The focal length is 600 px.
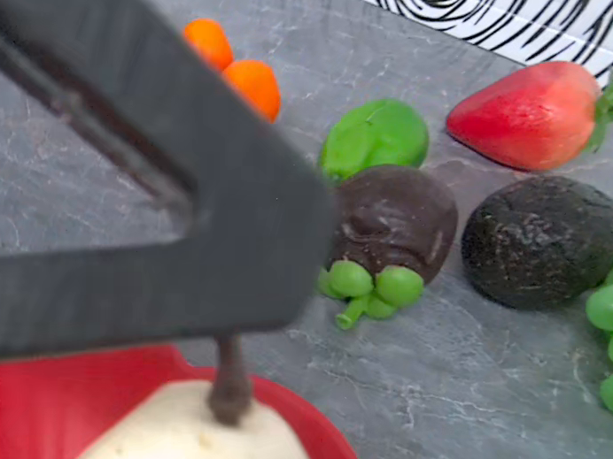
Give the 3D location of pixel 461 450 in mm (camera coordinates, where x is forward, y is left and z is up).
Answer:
(287, -64, -92)

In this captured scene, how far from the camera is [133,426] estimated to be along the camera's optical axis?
2.79 inches

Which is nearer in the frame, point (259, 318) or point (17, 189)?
point (259, 318)

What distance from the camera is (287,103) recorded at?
0.443m

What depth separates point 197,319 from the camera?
61mm

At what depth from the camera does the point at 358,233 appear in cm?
30.1

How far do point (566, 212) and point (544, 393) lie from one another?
77 millimetres

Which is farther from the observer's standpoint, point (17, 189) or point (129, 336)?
point (17, 189)

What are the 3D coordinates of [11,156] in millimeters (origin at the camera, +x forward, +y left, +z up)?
(345, 178, 46)

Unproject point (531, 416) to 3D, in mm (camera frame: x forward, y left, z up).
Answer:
(311, -96, -82)

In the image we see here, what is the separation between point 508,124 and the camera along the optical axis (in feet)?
1.367

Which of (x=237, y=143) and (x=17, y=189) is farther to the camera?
(x=17, y=189)

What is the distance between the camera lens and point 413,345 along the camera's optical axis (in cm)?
32.2

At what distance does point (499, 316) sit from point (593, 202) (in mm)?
61

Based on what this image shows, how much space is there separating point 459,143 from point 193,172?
402 millimetres

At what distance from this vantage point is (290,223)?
0.217 ft

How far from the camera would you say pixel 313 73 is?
0.474 metres

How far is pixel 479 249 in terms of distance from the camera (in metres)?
0.330

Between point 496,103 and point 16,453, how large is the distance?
33.4 centimetres

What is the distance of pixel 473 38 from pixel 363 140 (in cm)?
26.9

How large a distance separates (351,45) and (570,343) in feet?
0.853
